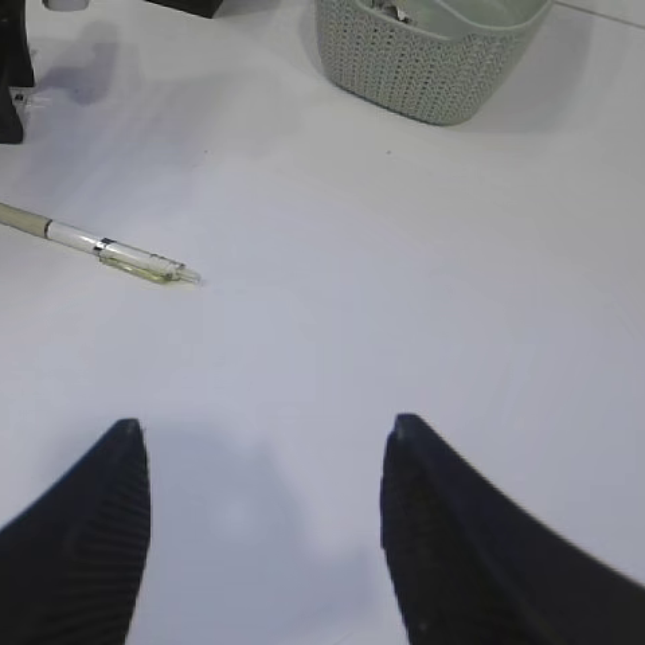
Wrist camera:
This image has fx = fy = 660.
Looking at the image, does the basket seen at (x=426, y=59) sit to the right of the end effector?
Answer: Yes
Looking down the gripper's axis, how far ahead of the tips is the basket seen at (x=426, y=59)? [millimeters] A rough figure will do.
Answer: 354mm
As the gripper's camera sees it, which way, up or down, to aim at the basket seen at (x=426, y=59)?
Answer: Up
